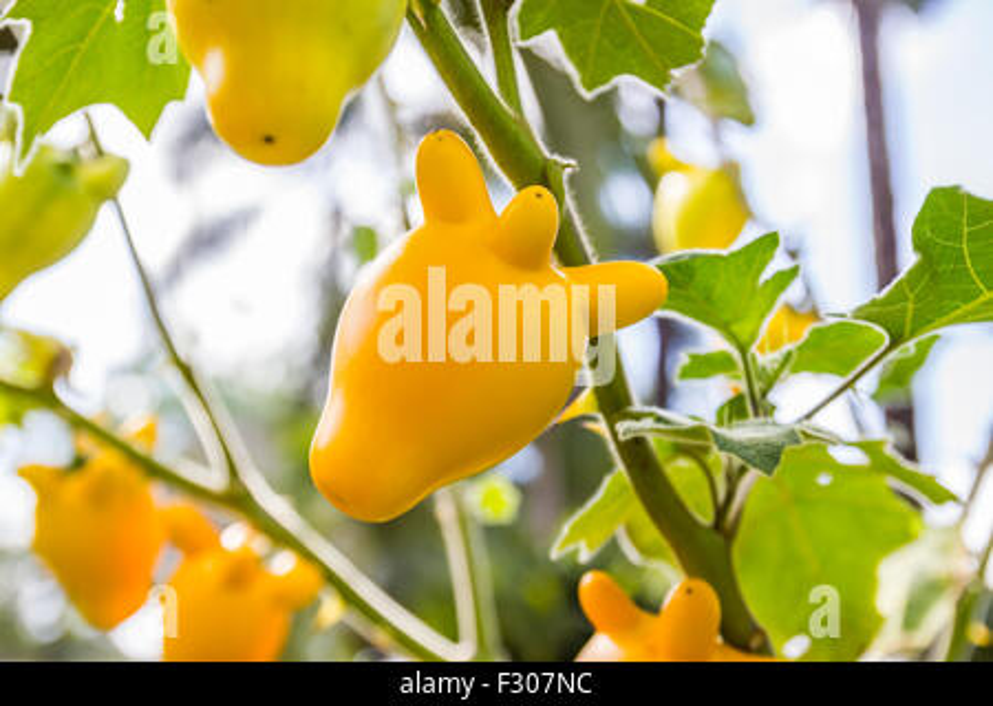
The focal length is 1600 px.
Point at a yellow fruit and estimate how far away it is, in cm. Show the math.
Location: (457, 340)
Edges: (343, 508), (554, 199)
Apparent size = √((554 − 343)² + (508 − 199)²) = 374 px
True size ≈ 6.1 cm
Distance = focal length × true size / apparent size = 1600 × 6.1 / 374 = 26.1 cm
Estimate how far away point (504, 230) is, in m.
0.269
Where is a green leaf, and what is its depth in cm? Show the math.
Location: (819, 550)
Edges: (804, 658), (826, 446)
Apparent size = √((826 − 804)² + (658 − 446)²) = 213 px
True size ≈ 4.8 cm
Distance = focal length × true size / apparent size = 1600 × 4.8 / 213 = 36.1 cm
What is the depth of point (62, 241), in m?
0.331
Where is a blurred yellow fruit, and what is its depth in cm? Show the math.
Location: (98, 535)
Edges: (82, 466), (118, 623)
Apparent size = √((118 − 82)² + (623 − 466)²) = 161 px
True size ≈ 4.4 cm
Distance = focal length × true size / apparent size = 1600 × 4.4 / 161 = 43.7 cm
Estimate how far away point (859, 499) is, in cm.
36.3
